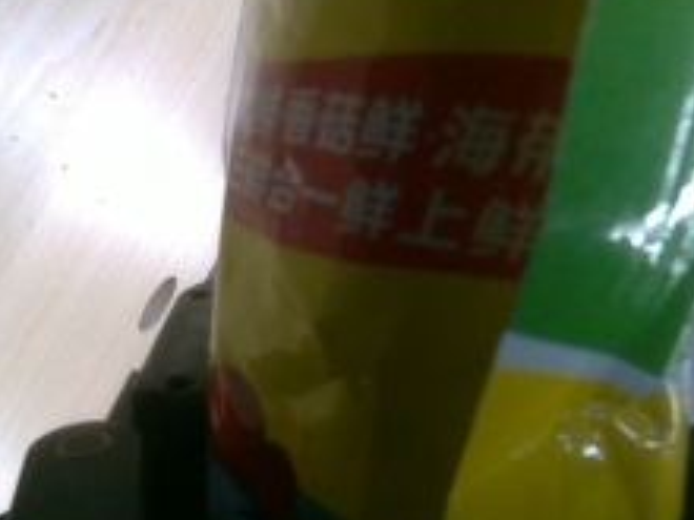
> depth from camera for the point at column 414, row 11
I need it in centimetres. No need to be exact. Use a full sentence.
From the lens, the point at column 414, row 11 is about 5 cm away.
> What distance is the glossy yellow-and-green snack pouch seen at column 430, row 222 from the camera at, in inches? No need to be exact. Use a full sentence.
The z-distance from the camera to the glossy yellow-and-green snack pouch seen at column 430, row 222 is 2 in.
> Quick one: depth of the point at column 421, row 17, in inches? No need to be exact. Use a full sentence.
The estimated depth of the point at column 421, row 17 from the camera is 2 in.
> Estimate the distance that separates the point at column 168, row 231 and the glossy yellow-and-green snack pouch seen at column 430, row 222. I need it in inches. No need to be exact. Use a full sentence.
Going straight from the point at column 168, row 231 to the glossy yellow-and-green snack pouch seen at column 430, row 222 covers 18 in.
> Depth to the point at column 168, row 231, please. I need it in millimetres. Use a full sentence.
Seen from the camera, the point at column 168, row 231 lies at a depth of 484 mm.
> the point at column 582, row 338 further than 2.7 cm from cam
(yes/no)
Yes
